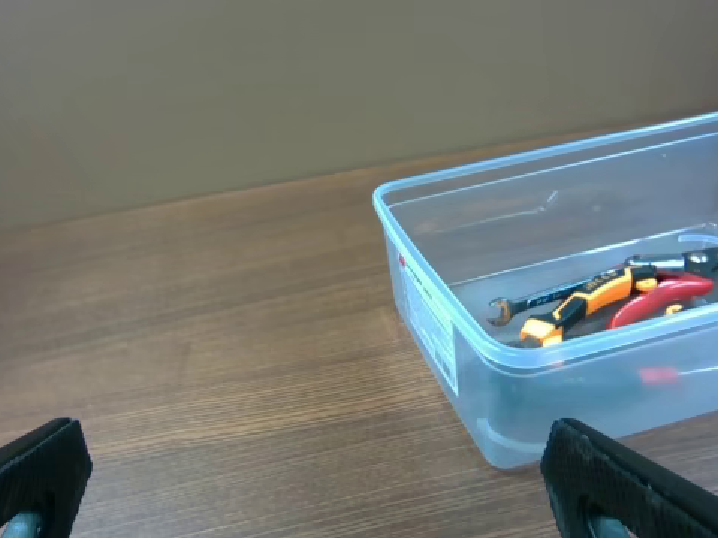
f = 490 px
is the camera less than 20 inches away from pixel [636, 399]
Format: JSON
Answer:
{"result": true}
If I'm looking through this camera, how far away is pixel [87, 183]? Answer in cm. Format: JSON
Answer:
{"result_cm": 57.1}
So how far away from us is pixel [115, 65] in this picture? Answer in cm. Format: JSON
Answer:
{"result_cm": 50.8}
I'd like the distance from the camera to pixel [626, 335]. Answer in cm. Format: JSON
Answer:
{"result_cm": 21.3}
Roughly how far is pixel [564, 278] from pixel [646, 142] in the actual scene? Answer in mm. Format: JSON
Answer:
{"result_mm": 117}
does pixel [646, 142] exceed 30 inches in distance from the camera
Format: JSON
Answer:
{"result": false}
